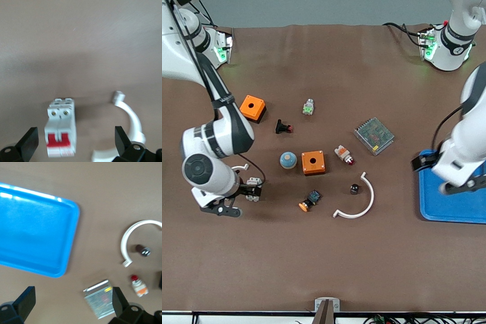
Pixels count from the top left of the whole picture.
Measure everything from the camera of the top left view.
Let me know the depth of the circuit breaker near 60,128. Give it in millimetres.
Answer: 172 mm
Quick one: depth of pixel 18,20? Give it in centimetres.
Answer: 20.1 cm
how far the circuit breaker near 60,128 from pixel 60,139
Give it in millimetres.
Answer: 14 mm
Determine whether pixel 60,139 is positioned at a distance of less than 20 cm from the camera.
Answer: yes
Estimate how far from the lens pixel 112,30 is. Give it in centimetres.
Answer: 20.2 cm
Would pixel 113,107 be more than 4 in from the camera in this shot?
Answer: yes
